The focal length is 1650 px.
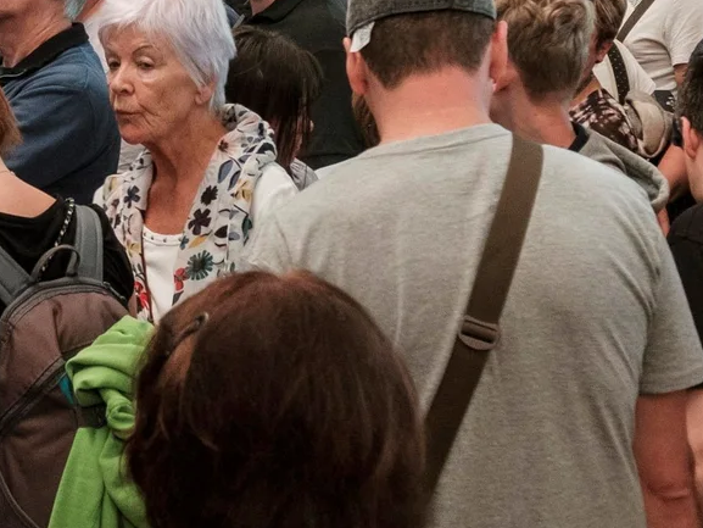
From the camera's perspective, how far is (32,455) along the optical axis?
8.25ft

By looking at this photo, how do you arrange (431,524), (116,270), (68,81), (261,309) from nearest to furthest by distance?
(261,309), (431,524), (116,270), (68,81)

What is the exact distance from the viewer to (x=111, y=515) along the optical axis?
89.0 inches

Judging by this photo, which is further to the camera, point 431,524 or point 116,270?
point 116,270

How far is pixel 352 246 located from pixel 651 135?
2.64 m

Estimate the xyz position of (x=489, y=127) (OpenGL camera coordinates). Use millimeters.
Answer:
(182, 185, -2262)

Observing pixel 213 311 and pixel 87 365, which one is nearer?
pixel 213 311

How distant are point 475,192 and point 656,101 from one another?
299cm

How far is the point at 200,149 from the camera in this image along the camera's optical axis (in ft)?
10.5

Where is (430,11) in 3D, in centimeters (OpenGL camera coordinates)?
(11, 35, -228)

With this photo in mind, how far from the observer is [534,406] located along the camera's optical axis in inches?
86.9

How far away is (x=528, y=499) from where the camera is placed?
223 cm

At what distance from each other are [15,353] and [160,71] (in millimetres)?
807

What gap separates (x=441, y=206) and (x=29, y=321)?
2.31 ft

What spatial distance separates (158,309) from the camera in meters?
3.03

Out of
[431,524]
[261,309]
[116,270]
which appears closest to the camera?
[261,309]

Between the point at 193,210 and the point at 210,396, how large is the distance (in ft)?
4.70

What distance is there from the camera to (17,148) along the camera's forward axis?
3609mm

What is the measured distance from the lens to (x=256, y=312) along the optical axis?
1774 millimetres

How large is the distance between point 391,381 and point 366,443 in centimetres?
8

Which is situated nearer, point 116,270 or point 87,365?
point 87,365

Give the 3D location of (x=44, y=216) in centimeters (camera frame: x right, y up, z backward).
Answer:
(-51, 8, -274)

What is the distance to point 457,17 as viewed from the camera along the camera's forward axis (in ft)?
7.53
